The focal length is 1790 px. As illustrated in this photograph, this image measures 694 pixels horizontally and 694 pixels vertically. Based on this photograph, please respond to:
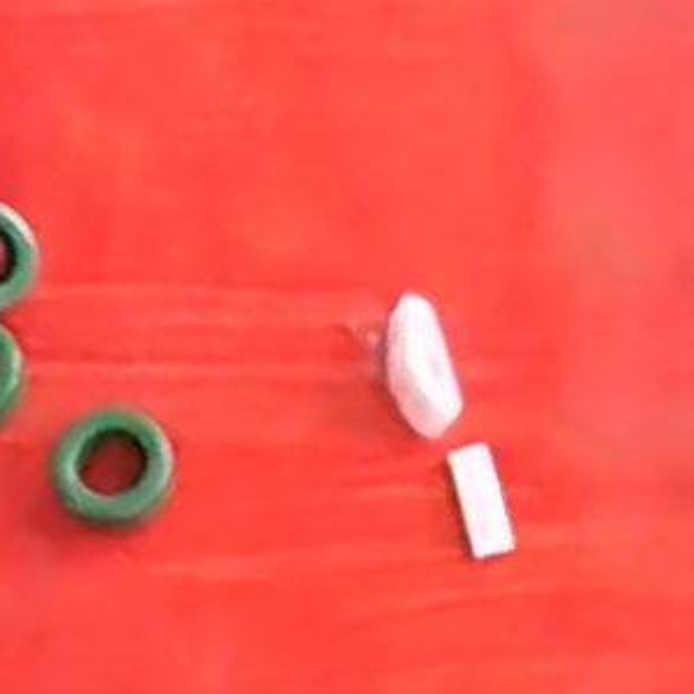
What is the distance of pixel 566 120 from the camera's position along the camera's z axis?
20.49 inches

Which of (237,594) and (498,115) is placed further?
(498,115)

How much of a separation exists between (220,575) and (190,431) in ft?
0.134

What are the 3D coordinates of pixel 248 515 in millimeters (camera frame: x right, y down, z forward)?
(-26, 44, 469)

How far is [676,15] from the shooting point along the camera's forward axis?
53.8cm

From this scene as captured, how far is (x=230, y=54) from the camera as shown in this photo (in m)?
0.539

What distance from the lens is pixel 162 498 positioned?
0.464 meters

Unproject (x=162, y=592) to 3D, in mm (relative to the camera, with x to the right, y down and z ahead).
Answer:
(-47, 63, 460)

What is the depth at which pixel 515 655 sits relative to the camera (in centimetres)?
45.1

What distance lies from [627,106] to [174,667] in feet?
0.683

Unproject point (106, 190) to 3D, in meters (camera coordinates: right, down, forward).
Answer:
(-0.070, -0.045, 0.519)

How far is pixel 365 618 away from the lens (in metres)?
0.458

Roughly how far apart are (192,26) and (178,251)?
0.079 m

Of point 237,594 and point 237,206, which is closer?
point 237,594

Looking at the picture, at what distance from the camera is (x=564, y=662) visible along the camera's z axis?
0.449 m

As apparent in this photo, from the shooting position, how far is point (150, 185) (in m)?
0.519

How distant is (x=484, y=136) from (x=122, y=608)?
0.173 meters

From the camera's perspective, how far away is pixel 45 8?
0.548 meters

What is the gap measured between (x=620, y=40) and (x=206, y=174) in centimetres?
12.9

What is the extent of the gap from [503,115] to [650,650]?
165 mm
